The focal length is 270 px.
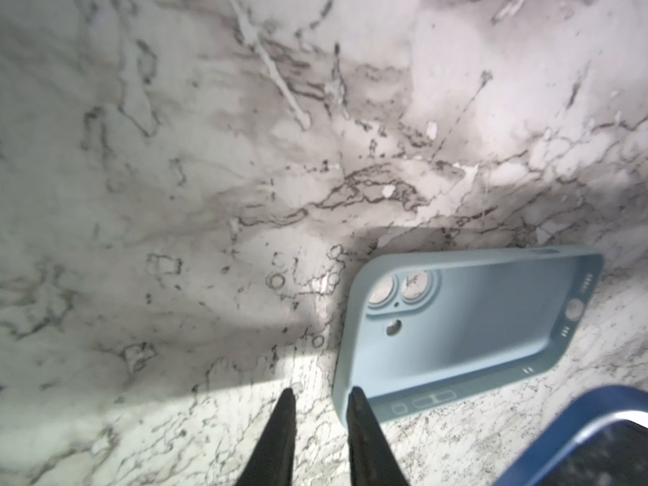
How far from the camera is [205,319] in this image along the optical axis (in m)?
0.085

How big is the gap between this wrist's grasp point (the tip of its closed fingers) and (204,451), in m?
0.048

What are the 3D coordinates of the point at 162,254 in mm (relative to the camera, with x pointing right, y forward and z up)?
(-45, 74, -3)

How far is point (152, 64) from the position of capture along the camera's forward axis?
0.201 feet

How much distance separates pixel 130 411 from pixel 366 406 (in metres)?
0.075

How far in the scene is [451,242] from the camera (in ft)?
0.372

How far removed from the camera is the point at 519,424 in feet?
0.645

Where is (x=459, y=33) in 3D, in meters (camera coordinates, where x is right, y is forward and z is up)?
(0.042, 0.086, 0.061)

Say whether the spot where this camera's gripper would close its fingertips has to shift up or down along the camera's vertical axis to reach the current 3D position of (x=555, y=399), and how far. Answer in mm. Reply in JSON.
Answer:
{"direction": "down", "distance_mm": 57}

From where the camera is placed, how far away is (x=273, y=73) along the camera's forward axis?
0.071 m

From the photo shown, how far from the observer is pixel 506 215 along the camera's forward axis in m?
0.120

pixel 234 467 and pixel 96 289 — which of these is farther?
pixel 234 467

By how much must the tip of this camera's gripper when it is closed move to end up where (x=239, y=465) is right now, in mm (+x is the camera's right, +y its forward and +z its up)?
(-32, 16, -33)

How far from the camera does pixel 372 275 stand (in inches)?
3.80

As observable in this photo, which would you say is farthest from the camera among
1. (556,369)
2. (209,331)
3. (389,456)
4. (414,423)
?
(556,369)

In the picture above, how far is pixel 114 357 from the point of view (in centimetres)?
7.8

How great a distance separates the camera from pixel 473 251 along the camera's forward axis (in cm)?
11.9

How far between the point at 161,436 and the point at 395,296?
97mm

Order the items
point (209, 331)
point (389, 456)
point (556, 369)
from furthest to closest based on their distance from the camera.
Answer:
point (556, 369)
point (209, 331)
point (389, 456)

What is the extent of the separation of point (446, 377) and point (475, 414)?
0.053 m

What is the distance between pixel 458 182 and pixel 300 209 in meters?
0.063

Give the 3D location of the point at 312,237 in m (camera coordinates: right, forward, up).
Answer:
(-0.004, 0.089, 0.002)

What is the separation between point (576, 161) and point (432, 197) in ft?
0.261

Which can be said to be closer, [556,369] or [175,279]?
[175,279]

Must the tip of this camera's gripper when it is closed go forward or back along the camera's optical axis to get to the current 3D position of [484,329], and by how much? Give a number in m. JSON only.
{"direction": "forward", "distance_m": 0.047}

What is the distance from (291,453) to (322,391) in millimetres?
33

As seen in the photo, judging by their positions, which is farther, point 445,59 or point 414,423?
point 414,423
